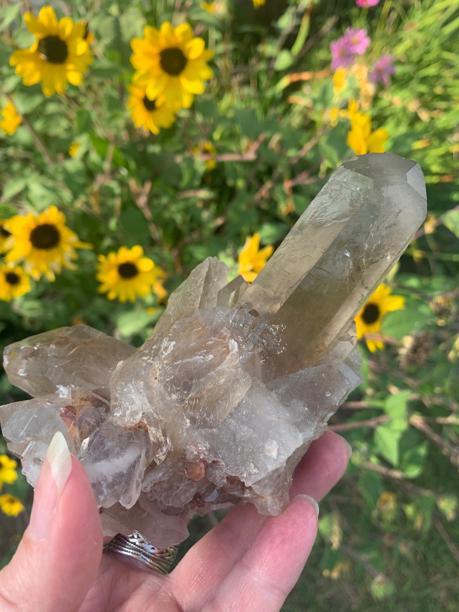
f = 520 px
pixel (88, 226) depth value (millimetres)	508
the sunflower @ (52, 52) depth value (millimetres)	388
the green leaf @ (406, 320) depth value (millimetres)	428
